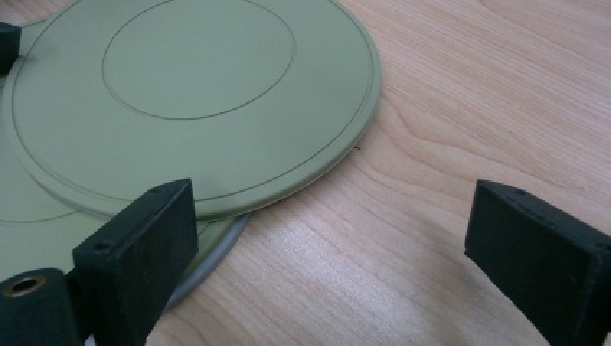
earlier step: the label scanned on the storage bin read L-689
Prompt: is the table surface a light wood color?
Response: yes, light wood grain

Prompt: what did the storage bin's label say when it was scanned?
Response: L-689

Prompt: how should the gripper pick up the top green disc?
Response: pinch it gently by the rim

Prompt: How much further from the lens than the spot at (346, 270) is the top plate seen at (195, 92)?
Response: 0.8 inches

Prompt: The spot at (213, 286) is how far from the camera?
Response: 4.1 inches

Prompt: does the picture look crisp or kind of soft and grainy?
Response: kind of soft and grainy

